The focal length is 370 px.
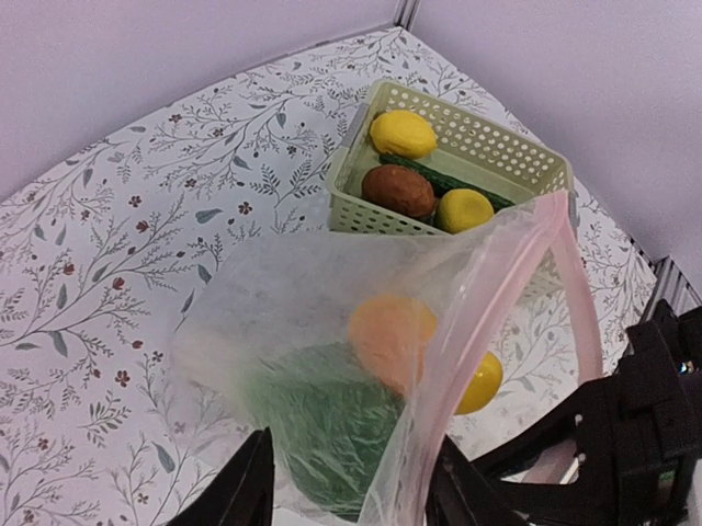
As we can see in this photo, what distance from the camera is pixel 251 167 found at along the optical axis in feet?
1.488

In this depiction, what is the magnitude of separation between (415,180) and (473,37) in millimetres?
432

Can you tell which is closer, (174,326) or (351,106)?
(174,326)

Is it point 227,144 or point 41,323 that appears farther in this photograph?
point 227,144

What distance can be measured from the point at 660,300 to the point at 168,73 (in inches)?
33.86

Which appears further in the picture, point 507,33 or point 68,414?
point 507,33

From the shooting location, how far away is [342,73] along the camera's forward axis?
56.4 centimetres

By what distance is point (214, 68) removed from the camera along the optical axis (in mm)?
508

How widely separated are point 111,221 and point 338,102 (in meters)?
0.360

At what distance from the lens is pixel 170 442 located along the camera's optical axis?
0.305 metres

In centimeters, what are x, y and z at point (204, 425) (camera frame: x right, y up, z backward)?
(-13.8, -16.2, -31.8)

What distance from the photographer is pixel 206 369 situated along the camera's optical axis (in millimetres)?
330

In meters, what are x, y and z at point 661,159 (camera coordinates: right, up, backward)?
(0.530, 0.167, -0.461)

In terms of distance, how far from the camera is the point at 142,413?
1.018ft

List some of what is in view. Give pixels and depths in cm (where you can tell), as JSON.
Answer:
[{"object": "yellow fruit", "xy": [478, 382]}, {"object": "cucumber", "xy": [439, 175], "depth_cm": 46.1}, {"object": "clear zip-top bag", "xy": [274, 296]}, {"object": "leafy green vegetable", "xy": [317, 423]}, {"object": "pale green lattice basket", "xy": [495, 152], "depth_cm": 48.8}]

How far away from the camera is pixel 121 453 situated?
0.288m

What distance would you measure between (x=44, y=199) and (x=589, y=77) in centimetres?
85.2

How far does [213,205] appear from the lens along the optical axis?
42.1 centimetres
